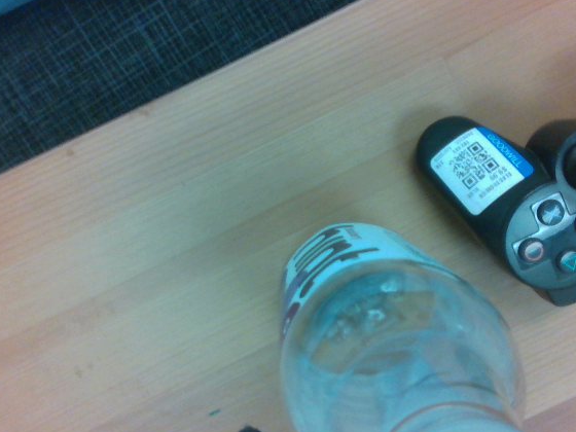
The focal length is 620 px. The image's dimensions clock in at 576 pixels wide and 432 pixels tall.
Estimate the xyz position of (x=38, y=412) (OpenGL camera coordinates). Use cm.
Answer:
(-12.6, -9.9, -31.9)

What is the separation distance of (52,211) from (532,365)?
0.256 metres

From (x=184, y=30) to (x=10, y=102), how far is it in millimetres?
242

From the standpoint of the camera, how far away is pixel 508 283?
12.69 inches

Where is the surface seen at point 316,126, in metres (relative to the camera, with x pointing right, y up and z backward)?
(0.014, 0.045, -0.313)

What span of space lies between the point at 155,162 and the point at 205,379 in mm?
113

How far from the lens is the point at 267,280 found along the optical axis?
31.9cm

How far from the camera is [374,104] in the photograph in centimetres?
31.4

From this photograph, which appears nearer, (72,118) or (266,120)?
(266,120)

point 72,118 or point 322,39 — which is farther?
point 72,118

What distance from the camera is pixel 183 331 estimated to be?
318 millimetres

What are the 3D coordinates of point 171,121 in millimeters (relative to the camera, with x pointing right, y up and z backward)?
(-58, 47, -310)

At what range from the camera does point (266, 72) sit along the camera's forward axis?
0.310 metres

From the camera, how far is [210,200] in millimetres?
314

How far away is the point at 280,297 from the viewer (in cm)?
32.0

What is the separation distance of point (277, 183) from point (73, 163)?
0.101 meters

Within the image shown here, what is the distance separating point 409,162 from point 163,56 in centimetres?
57.7

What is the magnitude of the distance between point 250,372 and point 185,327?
0.041 metres

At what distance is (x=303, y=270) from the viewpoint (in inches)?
9.79

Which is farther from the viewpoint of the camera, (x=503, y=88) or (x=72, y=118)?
(x=72, y=118)

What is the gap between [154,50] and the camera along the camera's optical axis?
2.672 feet
